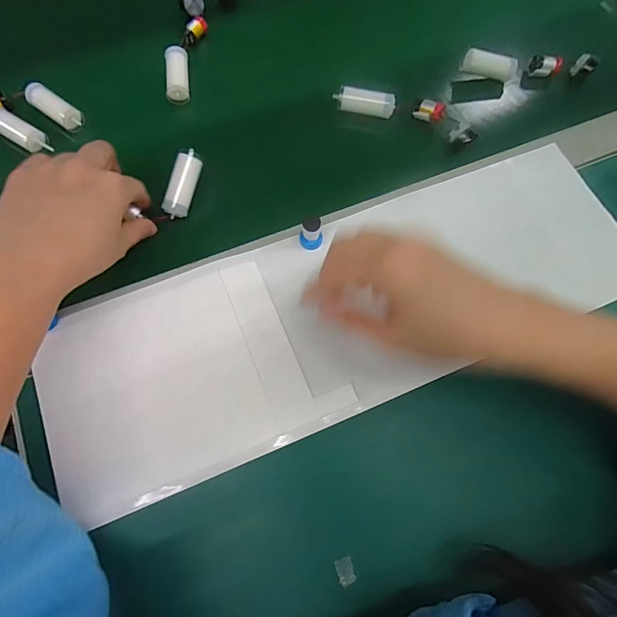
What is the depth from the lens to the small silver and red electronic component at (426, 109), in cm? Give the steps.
Edges: (412, 111), (445, 111)
Actual size across the view: about 3.1 cm
Size in pixels = 445 - 412 = 33 px
Focal length: about 410 px
Depth = focal length * actual size / size in pixels = 410 * 3.1 / 33 = 38.5 cm
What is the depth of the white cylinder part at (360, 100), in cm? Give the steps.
Edges: (333, 96), (395, 107)
Actual size across the view: about 6.0 cm
Size in pixels = sqrt((395 - 333)^2 + (107 - 96)^2) = 63 px
Depth = focal length * actual size / size in pixels = 410 * 6.0 / 63 = 39.0 cm
